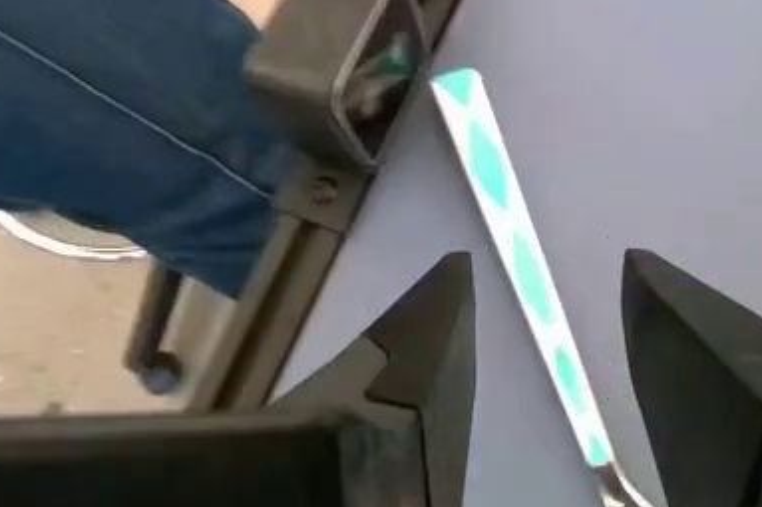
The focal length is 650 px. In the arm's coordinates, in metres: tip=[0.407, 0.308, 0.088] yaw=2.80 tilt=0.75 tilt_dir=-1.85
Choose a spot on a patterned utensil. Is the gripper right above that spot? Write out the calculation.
Patterned utensil: at (462, 100)
Spot straight below the gripper: (532, 363)
Gap right in the picture ~ -0.021 m
Gap up in the picture ~ 0.080 m
Picture right, in the arm's axes = (cos(yaw), sin(yaw)) = (cos(2.80), sin(2.80)) = (-0.942, 0.335)
Picture up, in the arm's axes = (-sin(yaw), cos(yaw)) = (-0.335, -0.942)
Move = gap right * picture right + gap up * picture up = -0.021 * (-0.942, 0.335) + 0.080 * (-0.335, -0.942) = (-0.007, -0.082) m
Target = tip + move = (0.407, 0.308) + (-0.007, -0.082) = (0.400, 0.226) m
Length of the move = sqrt((-0.007)**2 + (-0.082)**2) = 0.082 m
Lined up (within 0.02 m)? 0.082 >= 0.02, so no
